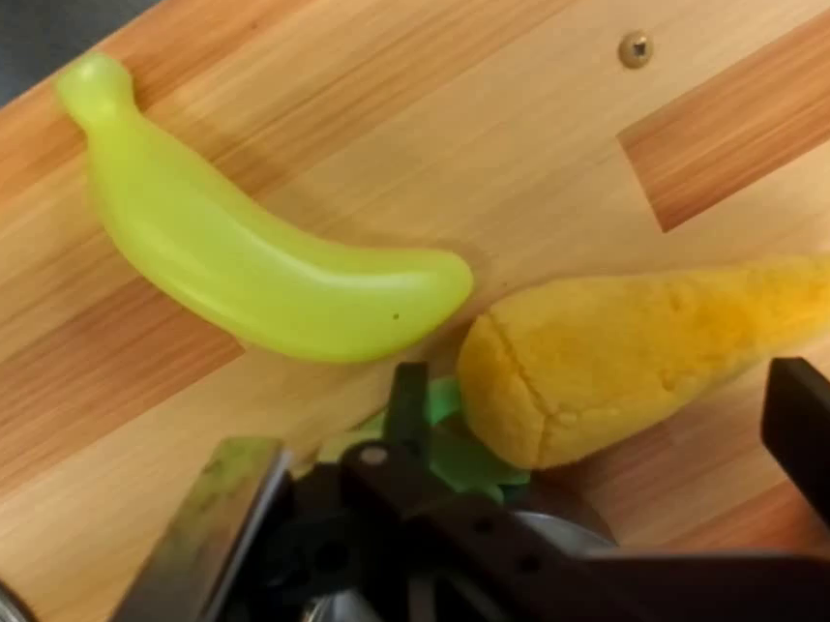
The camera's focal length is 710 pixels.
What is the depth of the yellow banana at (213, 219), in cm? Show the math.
Actual span ≈ 8.4 cm
Edges: (86, 147), (421, 338)
Apparent span = √((421 − 86)² + (338 − 147)²) = 386 px
Distance = focal length × actual span / apparent span = 710 × 8.4 / 386 = 15.5 cm
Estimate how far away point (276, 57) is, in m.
0.164
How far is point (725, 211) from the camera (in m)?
0.186
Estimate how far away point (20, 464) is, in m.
0.196
